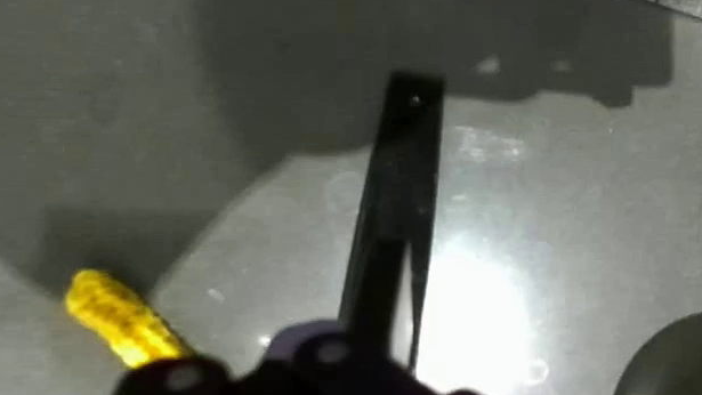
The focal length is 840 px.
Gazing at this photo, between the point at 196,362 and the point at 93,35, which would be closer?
the point at 196,362

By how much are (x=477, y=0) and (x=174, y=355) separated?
0.434 feet

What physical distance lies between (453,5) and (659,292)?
0.362 ft

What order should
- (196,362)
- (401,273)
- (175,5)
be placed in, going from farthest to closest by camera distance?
(175,5) → (401,273) → (196,362)

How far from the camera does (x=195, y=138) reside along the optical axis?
243 millimetres

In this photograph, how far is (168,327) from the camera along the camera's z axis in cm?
25.1

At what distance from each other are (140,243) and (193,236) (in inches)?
0.56

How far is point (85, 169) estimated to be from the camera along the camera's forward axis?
243 mm

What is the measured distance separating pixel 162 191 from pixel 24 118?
0.130 feet

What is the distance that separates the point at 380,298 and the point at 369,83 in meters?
0.119

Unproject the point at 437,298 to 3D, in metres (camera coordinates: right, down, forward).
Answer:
(0.026, 0.031, 0.252)

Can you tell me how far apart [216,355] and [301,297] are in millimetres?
29

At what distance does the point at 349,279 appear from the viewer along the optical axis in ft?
0.815

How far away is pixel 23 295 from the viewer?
0.248 m

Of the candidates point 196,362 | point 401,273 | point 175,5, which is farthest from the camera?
point 175,5

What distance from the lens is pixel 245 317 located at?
25.0cm

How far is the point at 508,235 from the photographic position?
25.0cm

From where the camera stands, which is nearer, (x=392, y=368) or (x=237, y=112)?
(x=392, y=368)

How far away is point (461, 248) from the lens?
0.250 m

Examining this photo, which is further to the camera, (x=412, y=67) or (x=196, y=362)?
(x=412, y=67)

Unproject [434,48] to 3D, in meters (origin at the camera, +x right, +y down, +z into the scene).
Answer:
(0.024, -0.043, 0.242)

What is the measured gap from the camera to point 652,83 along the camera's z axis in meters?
0.245

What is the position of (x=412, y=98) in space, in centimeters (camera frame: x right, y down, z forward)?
(1.8, -2.9, 24.3)
